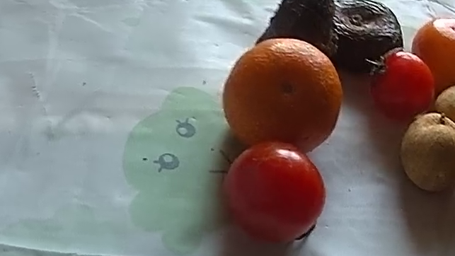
Input: If a tool sweeps the smaller tomato at pixel (402, 85) leftward in the camera image, does the smaller tomato at pixel (402, 85) get closer to the red tomato at pixel (272, 187)?
Output: Yes.
Input: If the robot collected items in top-down order as shown in the photo, which of the red tomato at pixel (272, 187) or the smaller tomato at pixel (402, 85) would be collected later?
Output: The red tomato.
Input: If you swept your eyes down from the top edge of the picture, which of the red tomato at pixel (272, 187) or the smaller tomato at pixel (402, 85) would you come to first?
Output: The smaller tomato.
Input: Suppose the picture is reflected across a vertical line. Would the red tomato at pixel (272, 187) then sit to the left or right of the smaller tomato at pixel (402, 85)?
Output: Right.
